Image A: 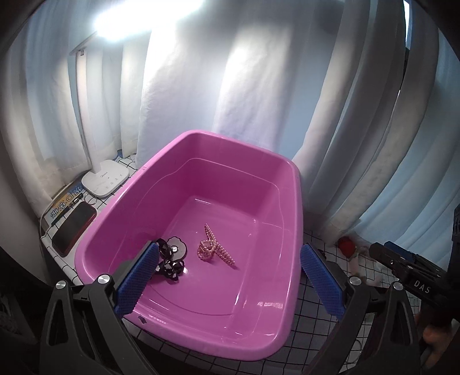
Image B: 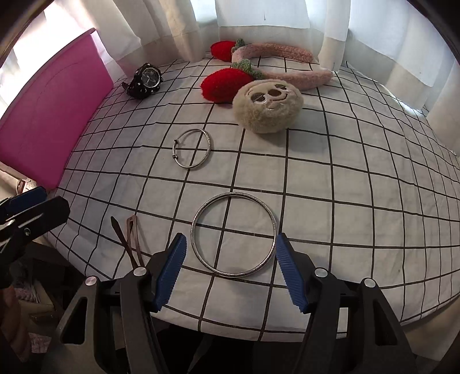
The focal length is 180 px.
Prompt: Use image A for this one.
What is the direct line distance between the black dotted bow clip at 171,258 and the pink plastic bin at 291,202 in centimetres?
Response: 25.7 cm

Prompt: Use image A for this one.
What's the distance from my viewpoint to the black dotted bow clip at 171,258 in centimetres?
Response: 33.3 cm

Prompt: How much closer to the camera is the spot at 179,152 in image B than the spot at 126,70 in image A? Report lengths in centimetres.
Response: 13.0 cm

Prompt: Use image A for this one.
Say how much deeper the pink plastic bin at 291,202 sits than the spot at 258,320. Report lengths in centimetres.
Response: 10.0 cm

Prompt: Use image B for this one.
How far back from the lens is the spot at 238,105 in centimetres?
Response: 15.3 cm

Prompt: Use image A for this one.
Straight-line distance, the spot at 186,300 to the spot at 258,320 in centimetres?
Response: 16.5 cm

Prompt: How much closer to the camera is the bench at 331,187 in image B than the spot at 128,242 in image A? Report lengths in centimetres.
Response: 9.3 cm

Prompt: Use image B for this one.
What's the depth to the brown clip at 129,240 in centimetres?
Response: 15.2 cm

